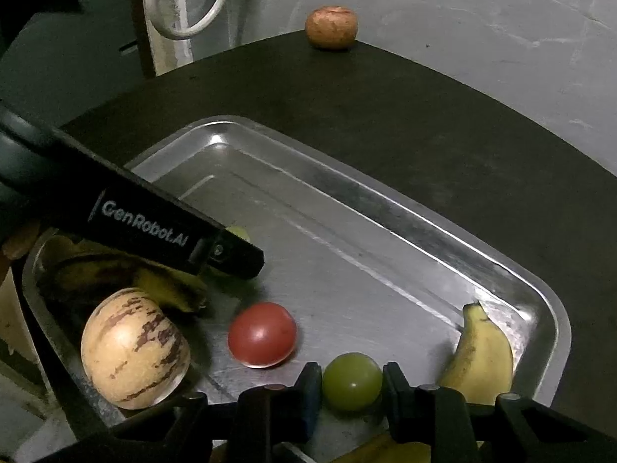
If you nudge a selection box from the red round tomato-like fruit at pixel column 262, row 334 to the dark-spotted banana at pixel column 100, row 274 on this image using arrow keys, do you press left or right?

left

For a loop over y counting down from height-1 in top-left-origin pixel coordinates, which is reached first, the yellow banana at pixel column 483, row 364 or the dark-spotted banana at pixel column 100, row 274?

the yellow banana

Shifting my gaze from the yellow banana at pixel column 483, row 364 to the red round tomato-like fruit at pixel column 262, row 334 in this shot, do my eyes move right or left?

left

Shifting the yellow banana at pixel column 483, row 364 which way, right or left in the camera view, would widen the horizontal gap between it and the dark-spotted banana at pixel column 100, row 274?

right

